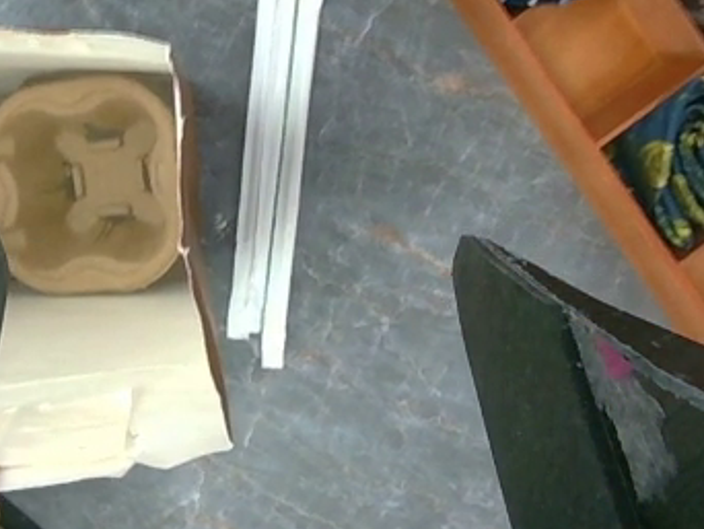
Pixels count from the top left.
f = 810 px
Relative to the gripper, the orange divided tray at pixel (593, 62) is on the right.
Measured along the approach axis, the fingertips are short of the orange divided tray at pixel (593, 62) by 27.4 centimetres.
